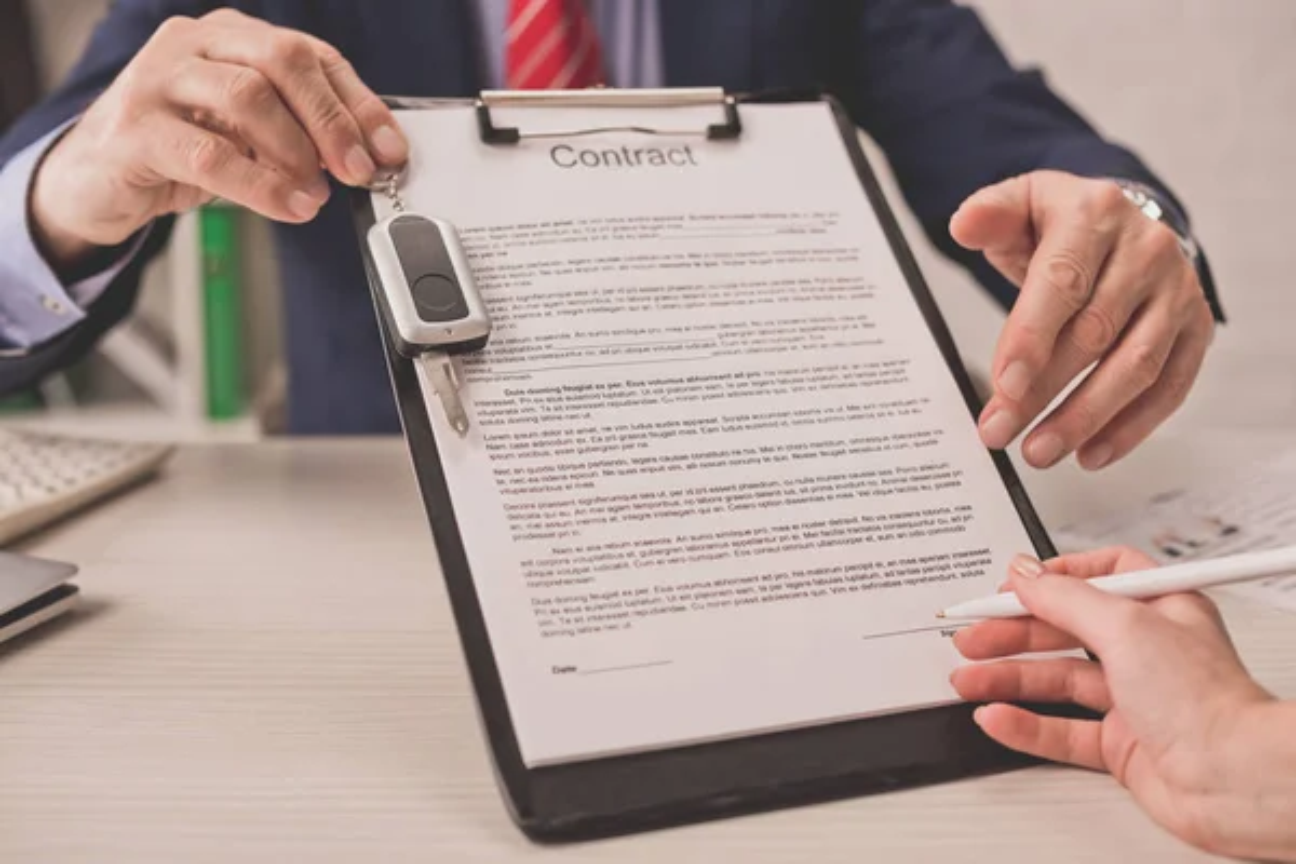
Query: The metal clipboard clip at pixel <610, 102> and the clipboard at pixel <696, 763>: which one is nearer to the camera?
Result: The clipboard.
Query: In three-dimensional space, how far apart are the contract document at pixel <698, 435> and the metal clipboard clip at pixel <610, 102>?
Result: Roughly 18.5 centimeters.
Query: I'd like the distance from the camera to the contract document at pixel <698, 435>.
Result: Roughly 75.8 centimeters.
